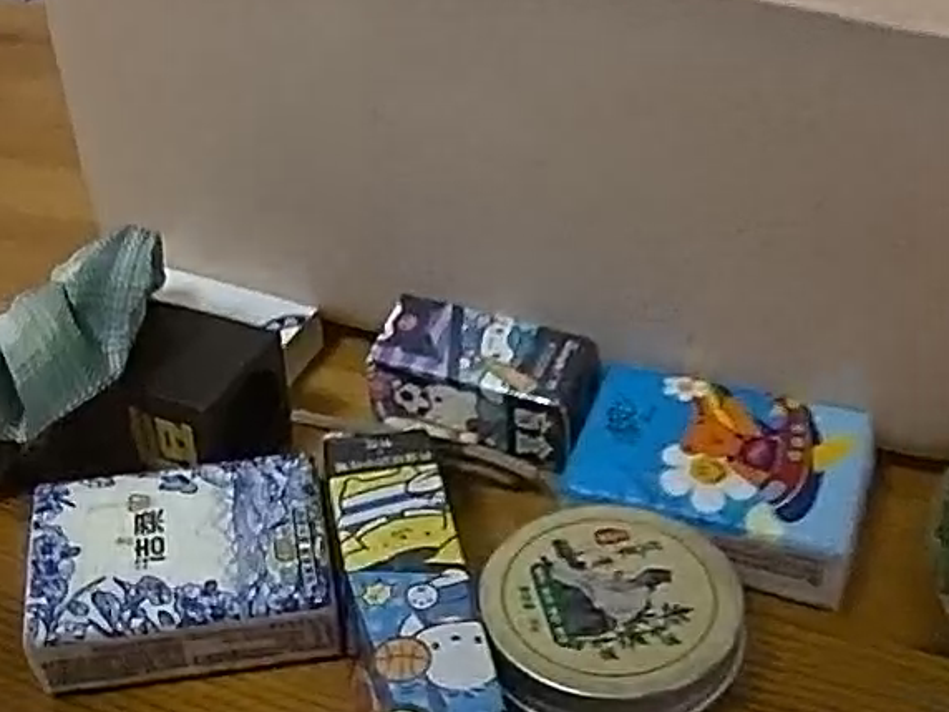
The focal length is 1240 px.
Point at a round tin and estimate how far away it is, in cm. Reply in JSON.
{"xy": [616, 624], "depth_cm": 23.7}
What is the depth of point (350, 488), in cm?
25.8
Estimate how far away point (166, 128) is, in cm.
29.3
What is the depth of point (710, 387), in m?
0.289
